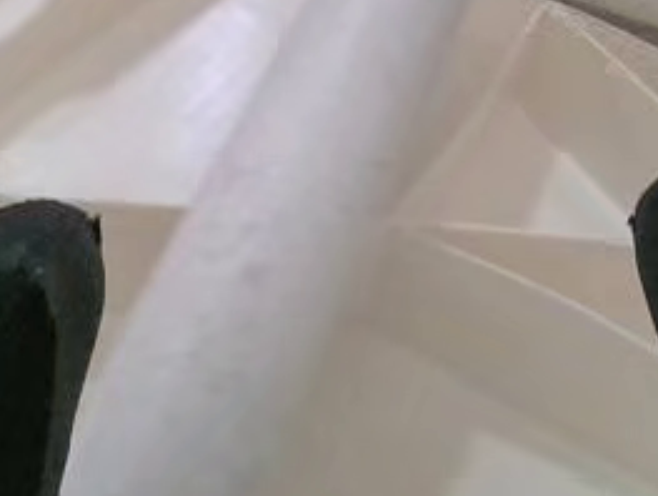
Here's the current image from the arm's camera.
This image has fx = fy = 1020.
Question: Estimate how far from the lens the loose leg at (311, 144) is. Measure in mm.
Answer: 173 mm.

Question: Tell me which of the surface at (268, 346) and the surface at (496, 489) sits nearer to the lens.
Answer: The surface at (268, 346).

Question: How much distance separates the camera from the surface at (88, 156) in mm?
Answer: 239 mm.

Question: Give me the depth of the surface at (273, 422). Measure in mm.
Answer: 153 mm.

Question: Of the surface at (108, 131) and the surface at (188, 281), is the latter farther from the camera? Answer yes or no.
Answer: No.

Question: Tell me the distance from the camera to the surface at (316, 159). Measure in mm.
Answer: 172 mm.

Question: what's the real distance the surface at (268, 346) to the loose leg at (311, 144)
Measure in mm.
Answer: 38 mm.

